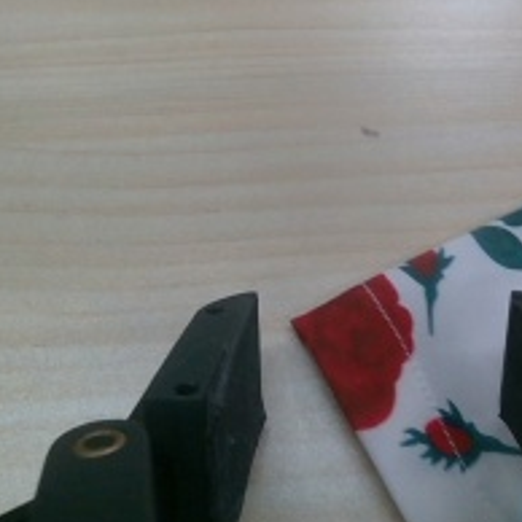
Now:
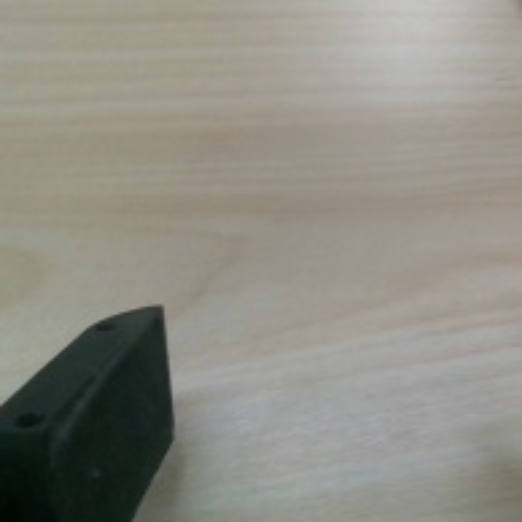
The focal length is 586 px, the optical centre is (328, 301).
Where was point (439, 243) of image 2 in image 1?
out of view
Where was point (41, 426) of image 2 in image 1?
on the gripper
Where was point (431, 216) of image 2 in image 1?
out of view
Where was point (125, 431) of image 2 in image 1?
on the gripper
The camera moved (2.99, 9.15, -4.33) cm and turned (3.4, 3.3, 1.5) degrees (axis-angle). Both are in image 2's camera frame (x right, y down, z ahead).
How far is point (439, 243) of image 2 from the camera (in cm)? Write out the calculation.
In image 1: out of view, so can't triangulate
Depth by eye: about 13.8 cm
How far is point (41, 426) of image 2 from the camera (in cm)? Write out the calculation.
In image 1: it moves with the camera, so can't triangulate
Depth by eye: about 6.1 cm
